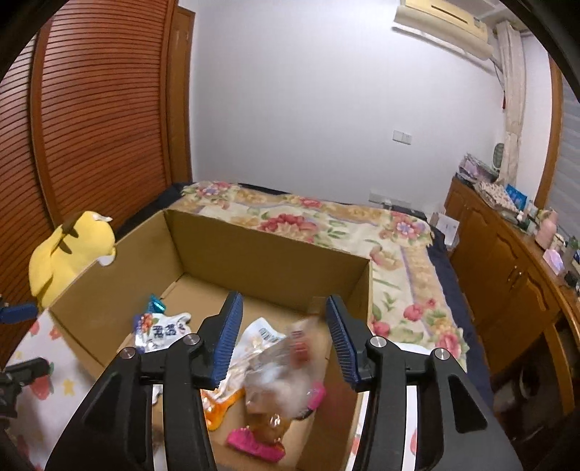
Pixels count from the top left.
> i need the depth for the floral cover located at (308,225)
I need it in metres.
Looks like 1.061 metres.
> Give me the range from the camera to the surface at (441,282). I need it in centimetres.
I'd estimate 77.6 centimetres.
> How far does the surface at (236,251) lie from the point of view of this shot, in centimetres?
Looks like 30.2 centimetres.
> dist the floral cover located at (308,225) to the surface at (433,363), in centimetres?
Estimated: 101.0 centimetres.
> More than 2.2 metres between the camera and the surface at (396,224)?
No.
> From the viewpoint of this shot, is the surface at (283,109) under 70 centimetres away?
No.
